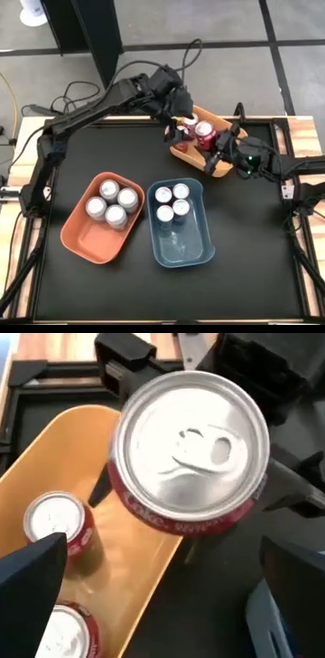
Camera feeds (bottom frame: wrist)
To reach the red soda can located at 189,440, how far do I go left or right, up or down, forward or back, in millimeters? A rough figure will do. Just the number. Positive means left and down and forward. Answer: [-11, -37, 25]
